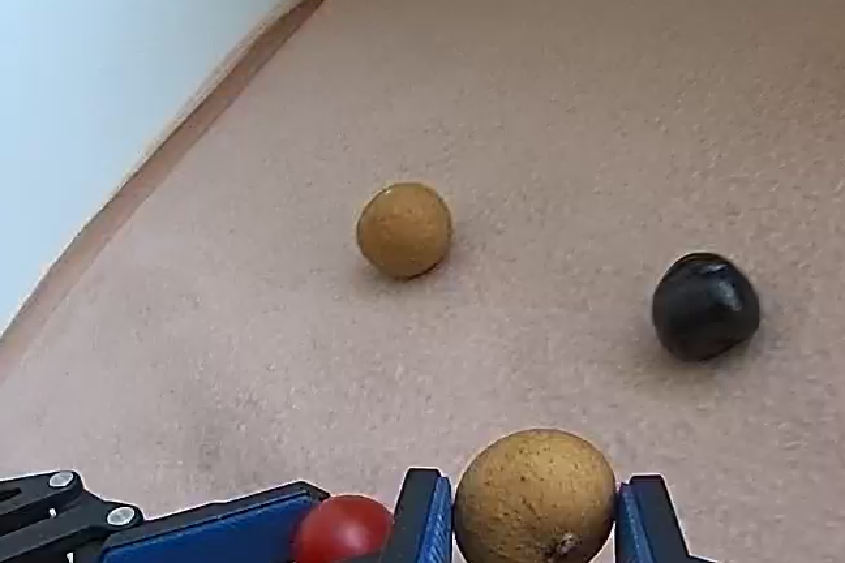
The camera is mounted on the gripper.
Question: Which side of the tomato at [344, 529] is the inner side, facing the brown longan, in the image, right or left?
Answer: right

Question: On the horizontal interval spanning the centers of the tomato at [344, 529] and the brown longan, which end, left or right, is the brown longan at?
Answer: right

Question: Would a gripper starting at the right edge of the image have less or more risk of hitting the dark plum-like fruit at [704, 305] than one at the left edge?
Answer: more

